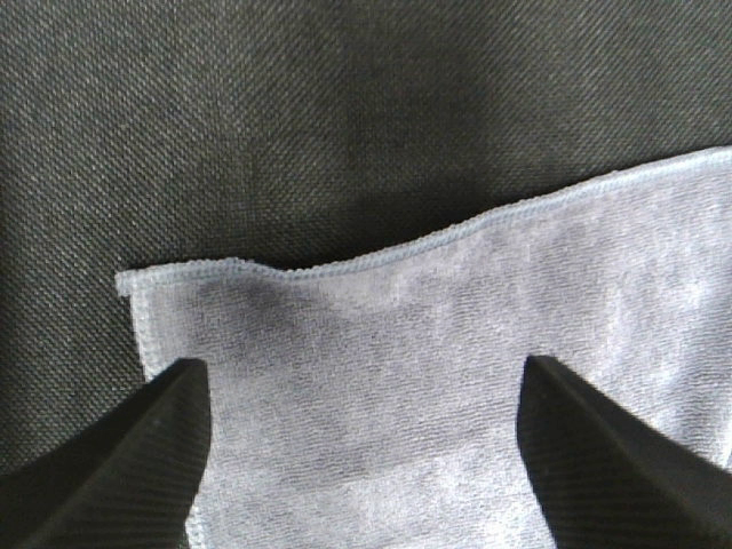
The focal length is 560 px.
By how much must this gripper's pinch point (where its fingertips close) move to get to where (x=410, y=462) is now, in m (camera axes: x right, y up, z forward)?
(0.016, -0.040, 0.069)

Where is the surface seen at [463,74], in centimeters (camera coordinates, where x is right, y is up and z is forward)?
(3.2, 5.5, 17.9)

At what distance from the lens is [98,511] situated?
72 mm

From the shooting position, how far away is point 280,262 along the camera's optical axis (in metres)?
0.180

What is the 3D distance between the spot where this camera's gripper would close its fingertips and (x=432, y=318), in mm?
70

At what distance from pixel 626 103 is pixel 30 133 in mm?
186

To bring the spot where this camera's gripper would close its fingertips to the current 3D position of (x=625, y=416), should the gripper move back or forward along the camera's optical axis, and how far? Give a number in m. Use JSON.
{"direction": "back", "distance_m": 0.028}

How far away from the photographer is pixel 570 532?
0.321 feet

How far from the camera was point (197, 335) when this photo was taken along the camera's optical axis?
17.9cm

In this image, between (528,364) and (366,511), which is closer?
(528,364)

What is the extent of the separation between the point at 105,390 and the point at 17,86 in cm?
9.5

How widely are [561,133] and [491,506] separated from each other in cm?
12.7

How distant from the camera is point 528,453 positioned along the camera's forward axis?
115 millimetres

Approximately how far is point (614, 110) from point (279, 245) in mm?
117

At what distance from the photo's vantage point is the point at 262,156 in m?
0.176

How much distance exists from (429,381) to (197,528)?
0.089 metres

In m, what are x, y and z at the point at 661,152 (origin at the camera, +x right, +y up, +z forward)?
(0.098, 0.032, 0.188)

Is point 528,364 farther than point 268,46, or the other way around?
point 268,46

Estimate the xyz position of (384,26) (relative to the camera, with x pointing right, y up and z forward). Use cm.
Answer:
(0.7, 6.9, 17.6)

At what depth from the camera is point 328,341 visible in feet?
0.602

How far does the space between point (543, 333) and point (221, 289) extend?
107mm

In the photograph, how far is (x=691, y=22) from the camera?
0.605 ft

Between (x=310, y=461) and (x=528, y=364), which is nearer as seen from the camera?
(x=528, y=364)

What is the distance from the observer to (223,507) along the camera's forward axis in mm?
186

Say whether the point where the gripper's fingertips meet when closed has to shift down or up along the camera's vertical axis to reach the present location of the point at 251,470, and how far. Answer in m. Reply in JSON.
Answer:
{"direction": "down", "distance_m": 0.040}
